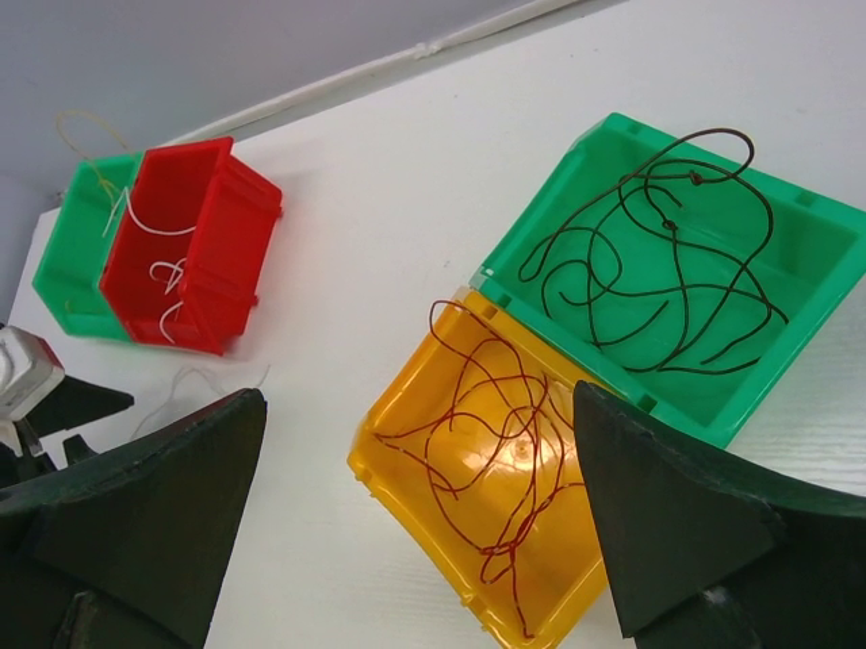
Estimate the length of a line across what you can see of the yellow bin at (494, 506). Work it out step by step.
Real span ≈ 11.7 cm
Endpoints: (436, 564), (581, 370)
Apparent span = √((581 − 436)² + (564 − 370)²) = 242 px
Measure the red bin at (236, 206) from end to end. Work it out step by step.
Real span ≈ 19.0 cm
Endpoints: (161, 344), (229, 138)
Apparent span = √((229 − 161)² + (344 − 138)²) = 217 px
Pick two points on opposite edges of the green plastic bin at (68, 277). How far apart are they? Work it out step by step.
Real span ≈ 17.8 cm
Endpoints: (79, 334), (92, 163)
Apparent span = √((92 − 79)² + (334 − 163)²) = 171 px
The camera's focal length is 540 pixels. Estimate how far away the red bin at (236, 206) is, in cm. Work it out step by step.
Distance = focal length × real span ÷ apparent span = 540 × 19.0 ÷ 217 = 47.3 cm
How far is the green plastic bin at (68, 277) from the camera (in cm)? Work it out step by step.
Distance = focal length × real span ÷ apparent span = 540 × 17.8 ÷ 171 = 56.2 cm
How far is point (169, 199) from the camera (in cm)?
52.0
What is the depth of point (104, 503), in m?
0.08
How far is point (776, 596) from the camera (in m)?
0.06
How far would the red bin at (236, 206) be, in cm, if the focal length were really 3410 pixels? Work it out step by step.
Distance = focal length × real span ÷ apparent span = 3410 × 19.0 ÷ 217 = 298.6 cm
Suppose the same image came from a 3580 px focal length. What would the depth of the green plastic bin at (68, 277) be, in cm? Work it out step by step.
Distance = focal length × real span ÷ apparent span = 3580 × 17.8 ÷ 171 = 372.7 cm
